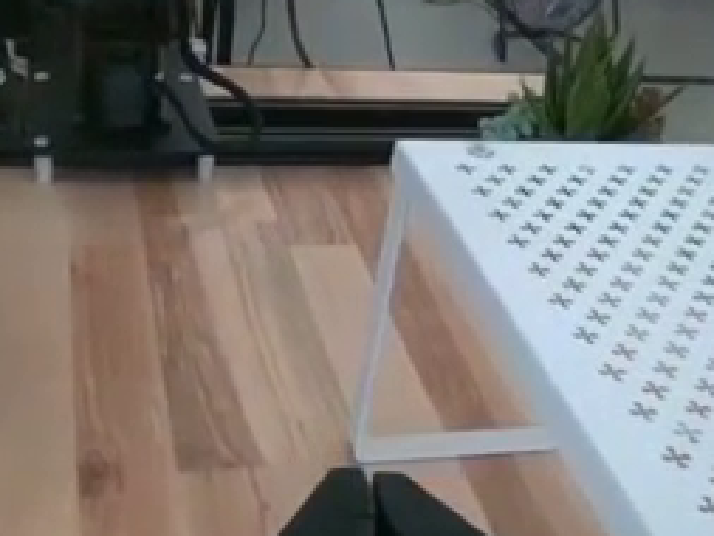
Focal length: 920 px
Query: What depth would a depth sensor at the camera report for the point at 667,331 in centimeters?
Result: 26.5 centimetres
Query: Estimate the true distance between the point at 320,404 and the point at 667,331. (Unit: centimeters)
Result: 21.6 centimetres
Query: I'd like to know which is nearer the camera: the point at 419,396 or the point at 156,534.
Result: The point at 156,534
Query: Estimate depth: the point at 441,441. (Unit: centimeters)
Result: 43.6 centimetres
